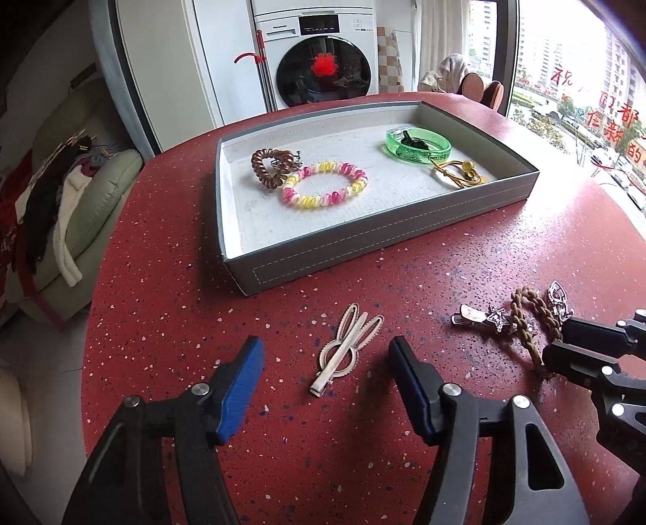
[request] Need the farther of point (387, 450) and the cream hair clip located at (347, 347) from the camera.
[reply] The cream hair clip located at (347, 347) is further.
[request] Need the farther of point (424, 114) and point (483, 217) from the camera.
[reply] Point (424, 114) is further.
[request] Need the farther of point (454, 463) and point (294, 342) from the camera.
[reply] Point (294, 342) is further.
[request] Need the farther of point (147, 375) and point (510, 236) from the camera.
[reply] Point (510, 236) is further.
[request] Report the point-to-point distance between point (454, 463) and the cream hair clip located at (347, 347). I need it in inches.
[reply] Roughly 3.4 inches in a straight line.
